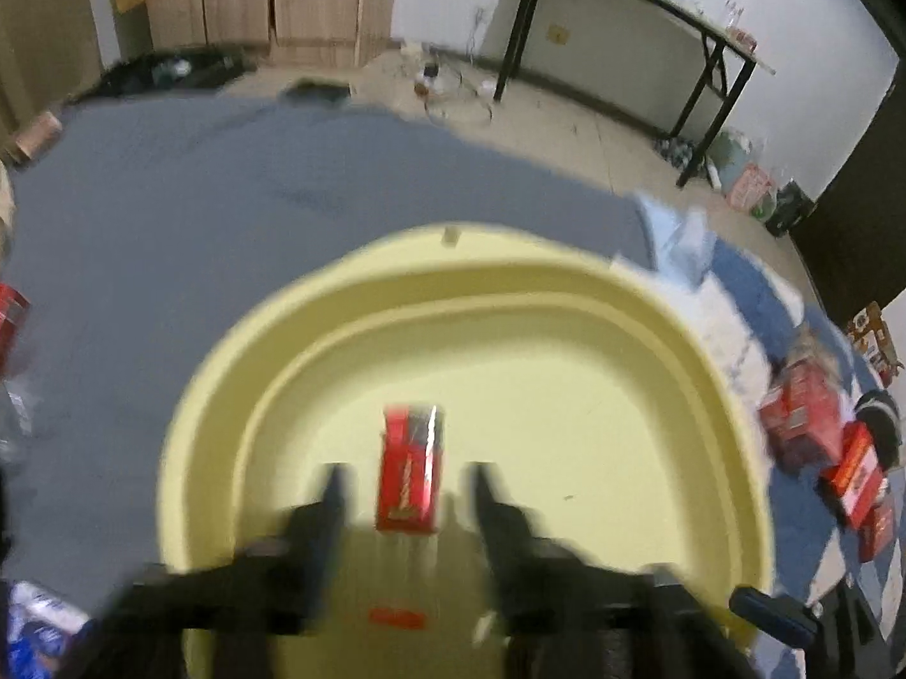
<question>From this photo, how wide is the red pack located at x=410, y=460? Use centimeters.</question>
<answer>2.3 cm</answer>
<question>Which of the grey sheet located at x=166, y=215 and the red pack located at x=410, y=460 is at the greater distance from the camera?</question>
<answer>the grey sheet</answer>
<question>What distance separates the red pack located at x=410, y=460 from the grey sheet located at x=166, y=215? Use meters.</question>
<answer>0.191 m</answer>
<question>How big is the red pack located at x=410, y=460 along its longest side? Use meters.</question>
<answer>0.048 m</answer>
